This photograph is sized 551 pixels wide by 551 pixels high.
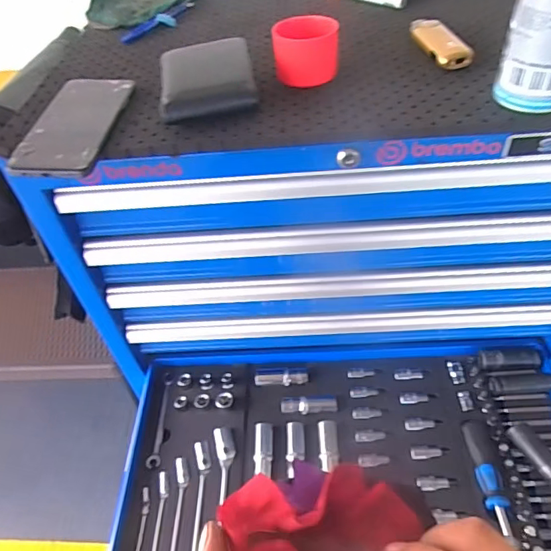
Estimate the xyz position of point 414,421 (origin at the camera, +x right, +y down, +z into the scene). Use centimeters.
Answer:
(19.2, 20.2, 64.1)

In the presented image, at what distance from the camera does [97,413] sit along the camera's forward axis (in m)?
1.33

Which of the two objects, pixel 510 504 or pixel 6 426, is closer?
pixel 510 504

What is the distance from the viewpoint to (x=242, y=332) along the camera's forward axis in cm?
78.4

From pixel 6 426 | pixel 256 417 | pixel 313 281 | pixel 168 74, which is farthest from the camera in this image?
pixel 6 426

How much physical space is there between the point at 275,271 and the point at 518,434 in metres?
0.40

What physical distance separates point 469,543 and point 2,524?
1.37 metres

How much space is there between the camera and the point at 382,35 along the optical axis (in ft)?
1.79

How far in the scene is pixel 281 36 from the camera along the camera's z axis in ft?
1.55

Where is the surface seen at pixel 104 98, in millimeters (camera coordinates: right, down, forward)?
(-175, -181, 476)

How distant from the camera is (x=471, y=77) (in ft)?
1.54

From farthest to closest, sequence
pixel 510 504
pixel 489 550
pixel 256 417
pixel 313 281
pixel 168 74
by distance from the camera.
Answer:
pixel 313 281 → pixel 256 417 → pixel 510 504 → pixel 168 74 → pixel 489 550

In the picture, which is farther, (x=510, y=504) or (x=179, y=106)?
(x=510, y=504)

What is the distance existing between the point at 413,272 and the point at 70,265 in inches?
19.09

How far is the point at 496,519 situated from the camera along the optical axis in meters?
0.55

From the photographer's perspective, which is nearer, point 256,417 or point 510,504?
point 510,504

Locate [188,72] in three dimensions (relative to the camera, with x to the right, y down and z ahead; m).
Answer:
(-0.086, -0.200, 0.458)

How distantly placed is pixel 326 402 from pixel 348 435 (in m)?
0.06

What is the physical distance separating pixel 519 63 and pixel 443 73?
95mm

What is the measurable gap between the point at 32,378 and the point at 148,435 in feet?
2.96

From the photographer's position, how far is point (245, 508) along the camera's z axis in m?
0.28

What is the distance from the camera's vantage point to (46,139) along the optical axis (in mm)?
426

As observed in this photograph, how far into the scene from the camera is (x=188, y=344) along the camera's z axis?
760 mm
